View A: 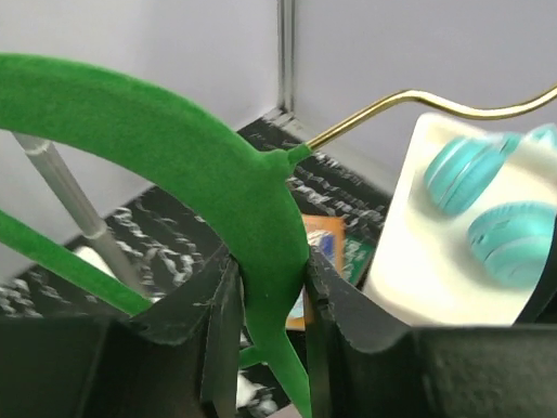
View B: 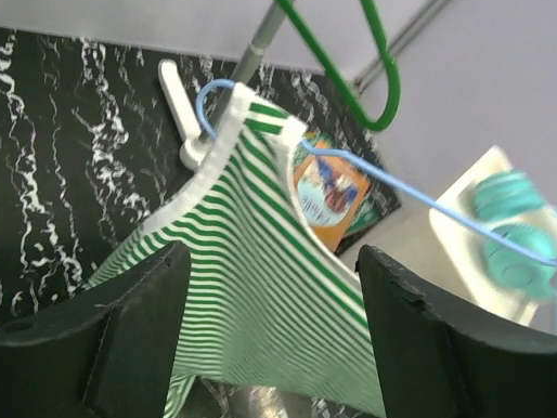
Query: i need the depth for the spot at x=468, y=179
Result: 56.6 centimeters.
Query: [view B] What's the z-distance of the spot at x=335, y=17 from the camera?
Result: 87.2 centimeters.
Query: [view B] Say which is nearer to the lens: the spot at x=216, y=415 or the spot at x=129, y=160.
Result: The spot at x=216, y=415.
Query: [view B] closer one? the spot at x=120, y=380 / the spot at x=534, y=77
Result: The spot at x=120, y=380.
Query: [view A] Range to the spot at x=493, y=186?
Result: 48.4 centimeters.
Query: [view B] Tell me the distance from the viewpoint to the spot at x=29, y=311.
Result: 49.2 centimeters.
